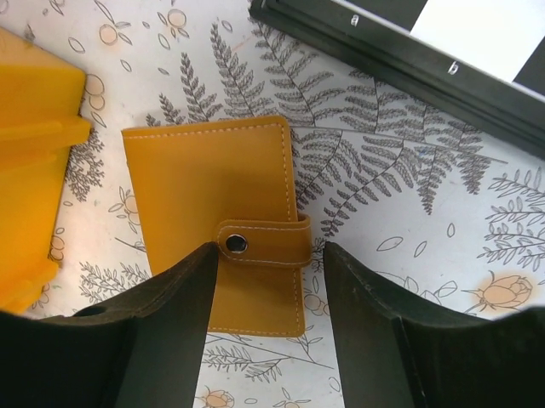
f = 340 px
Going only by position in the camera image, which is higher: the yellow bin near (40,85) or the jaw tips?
the yellow bin near (40,85)

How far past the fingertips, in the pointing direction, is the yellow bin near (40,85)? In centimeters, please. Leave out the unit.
4.0

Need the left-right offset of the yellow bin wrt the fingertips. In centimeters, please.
left: 9.1

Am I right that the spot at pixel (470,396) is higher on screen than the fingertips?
no

